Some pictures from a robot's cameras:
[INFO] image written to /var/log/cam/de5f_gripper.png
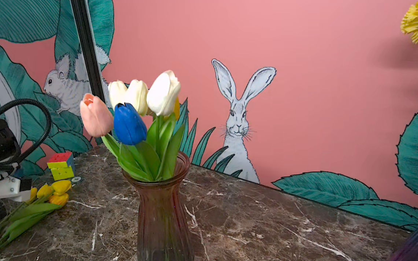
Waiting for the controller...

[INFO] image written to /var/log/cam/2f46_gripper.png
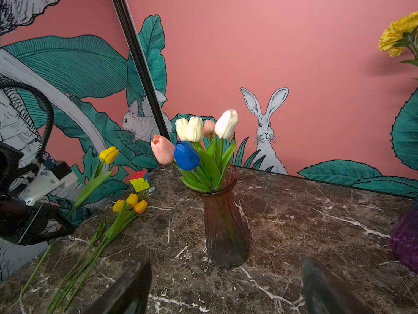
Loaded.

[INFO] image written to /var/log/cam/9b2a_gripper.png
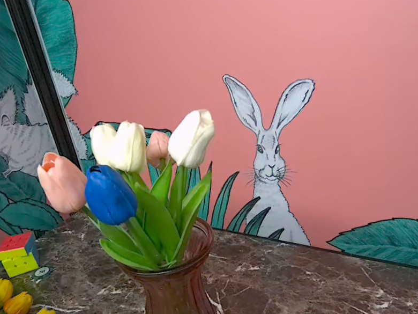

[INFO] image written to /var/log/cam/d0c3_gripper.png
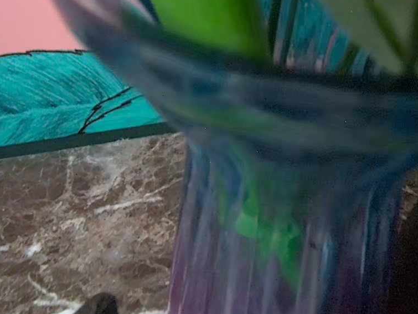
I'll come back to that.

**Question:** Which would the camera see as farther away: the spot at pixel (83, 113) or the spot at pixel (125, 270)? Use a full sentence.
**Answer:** Of the pair the spot at pixel (83, 113) and the spot at pixel (125, 270), the one farther out is the spot at pixel (83, 113).

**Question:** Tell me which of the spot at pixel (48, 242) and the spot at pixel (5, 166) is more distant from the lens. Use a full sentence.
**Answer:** Between the spot at pixel (48, 242) and the spot at pixel (5, 166), the more distant from the lens is the spot at pixel (5, 166).

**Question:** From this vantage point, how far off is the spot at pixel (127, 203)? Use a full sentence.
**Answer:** The depth at the spot at pixel (127, 203) is 12.1 in.

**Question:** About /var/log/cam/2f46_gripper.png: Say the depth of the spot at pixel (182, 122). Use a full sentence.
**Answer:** The depth at the spot at pixel (182, 122) is 13.2 in.

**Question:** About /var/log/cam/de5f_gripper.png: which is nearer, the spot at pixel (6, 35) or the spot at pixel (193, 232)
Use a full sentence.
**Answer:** Looking at the spot at pixel (6, 35) and the spot at pixel (193, 232), the camera sits closer to the spot at pixel (193, 232).

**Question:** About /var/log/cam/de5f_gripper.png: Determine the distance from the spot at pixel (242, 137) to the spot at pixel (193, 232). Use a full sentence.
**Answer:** Measured point to point, the spot at pixel (242, 137) and the spot at pixel (193, 232) are 11.6 in apart.

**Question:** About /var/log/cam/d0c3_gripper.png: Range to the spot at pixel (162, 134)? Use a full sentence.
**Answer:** The spot at pixel (162, 134) appears at a camera distance of 13.7 in.

